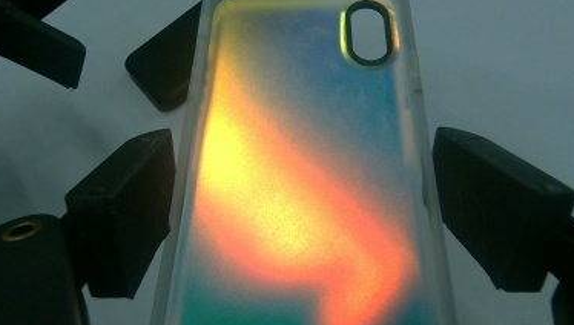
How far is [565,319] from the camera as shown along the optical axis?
0.06 metres

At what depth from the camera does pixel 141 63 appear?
0.26 m

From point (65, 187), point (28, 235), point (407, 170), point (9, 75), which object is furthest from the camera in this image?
point (9, 75)

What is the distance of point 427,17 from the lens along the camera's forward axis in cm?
21.8

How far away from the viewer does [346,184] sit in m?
0.08

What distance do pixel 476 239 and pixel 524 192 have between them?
1.8cm

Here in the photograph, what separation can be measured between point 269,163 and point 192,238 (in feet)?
0.09

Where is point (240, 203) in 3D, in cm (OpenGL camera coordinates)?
(-1.2, -1.0, -8.2)

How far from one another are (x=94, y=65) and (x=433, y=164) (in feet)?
1.00

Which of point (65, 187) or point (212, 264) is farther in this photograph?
point (65, 187)

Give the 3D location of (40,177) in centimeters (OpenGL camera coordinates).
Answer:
(-18.2, -1.1, -24.1)

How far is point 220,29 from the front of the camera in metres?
0.10

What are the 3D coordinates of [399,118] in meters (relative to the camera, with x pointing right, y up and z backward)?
(0.031, 0.012, -0.093)

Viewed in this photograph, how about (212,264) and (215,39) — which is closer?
(212,264)

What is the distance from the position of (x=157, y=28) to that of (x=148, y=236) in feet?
0.89

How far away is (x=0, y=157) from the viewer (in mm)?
265

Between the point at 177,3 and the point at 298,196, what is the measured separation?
29.1 centimetres

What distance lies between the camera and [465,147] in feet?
0.27

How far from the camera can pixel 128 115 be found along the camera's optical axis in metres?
0.25

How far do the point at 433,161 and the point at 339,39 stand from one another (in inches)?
1.86

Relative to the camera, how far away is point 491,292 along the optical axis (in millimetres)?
138

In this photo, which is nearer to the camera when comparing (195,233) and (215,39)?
(195,233)

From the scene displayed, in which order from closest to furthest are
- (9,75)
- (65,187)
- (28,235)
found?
(28,235), (65,187), (9,75)
